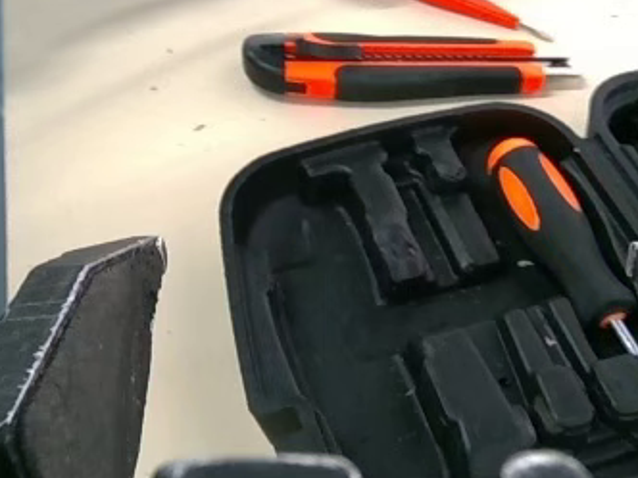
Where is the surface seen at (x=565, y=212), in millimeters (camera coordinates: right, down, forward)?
(87, -9, 266)

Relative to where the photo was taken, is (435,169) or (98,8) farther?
(98,8)

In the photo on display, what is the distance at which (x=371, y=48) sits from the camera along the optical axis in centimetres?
35.2

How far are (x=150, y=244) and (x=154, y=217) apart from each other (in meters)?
0.214

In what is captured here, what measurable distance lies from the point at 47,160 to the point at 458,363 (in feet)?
0.660

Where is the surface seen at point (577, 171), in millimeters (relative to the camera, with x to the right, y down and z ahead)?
(97, -25, 283)

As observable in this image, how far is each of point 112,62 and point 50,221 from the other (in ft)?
0.339

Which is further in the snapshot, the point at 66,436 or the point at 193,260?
the point at 193,260

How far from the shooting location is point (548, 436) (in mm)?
218

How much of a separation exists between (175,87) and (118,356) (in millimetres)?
293

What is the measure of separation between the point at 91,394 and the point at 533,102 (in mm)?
308

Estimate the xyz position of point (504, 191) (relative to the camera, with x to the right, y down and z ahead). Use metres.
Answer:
(0.069, -0.018, 0.279)

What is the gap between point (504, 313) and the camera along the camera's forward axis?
0.247m

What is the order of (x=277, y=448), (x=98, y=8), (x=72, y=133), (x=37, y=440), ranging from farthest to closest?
(x=98, y=8) > (x=72, y=133) > (x=277, y=448) > (x=37, y=440)

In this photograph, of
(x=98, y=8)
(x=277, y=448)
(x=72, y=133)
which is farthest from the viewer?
(x=98, y=8)

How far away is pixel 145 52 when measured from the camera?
14.89 inches

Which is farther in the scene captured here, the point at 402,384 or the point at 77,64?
the point at 77,64

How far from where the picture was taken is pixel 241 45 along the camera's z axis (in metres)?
0.379

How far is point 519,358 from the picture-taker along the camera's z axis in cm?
23.6

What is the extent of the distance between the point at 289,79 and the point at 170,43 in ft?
0.256

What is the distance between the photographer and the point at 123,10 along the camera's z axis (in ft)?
1.320

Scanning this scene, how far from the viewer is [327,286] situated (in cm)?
27.3

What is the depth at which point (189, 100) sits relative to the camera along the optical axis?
35.3cm
